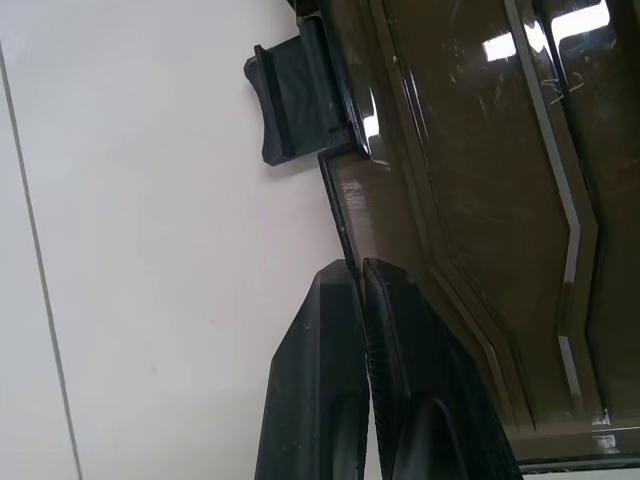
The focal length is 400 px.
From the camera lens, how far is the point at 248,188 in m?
0.130

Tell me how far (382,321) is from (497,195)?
50mm

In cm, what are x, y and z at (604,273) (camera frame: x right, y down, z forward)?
(6.7, 0.8, 9.2)

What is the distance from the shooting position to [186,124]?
0.451 ft

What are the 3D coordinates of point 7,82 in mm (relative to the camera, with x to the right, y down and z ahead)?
(-136, -69, 169)

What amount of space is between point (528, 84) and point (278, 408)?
3.71 inches

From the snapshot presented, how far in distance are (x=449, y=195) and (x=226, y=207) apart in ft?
0.236

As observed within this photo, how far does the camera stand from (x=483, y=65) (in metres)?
0.099

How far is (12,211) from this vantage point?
17.1 cm

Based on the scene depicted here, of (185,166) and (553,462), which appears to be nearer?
(553,462)

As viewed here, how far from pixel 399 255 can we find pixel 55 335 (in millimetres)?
150

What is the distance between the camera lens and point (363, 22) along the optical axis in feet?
0.345

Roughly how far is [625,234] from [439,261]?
4.3 centimetres

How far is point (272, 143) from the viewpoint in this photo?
12.0 cm

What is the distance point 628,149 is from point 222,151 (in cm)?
11.4

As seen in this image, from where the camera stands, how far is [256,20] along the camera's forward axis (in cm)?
12.7

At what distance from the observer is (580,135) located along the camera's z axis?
0.307 feet

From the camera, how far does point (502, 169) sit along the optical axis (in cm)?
9.8

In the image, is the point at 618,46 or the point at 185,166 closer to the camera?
the point at 618,46

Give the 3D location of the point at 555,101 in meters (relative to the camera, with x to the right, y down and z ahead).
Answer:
(0.057, -0.034, 0.095)
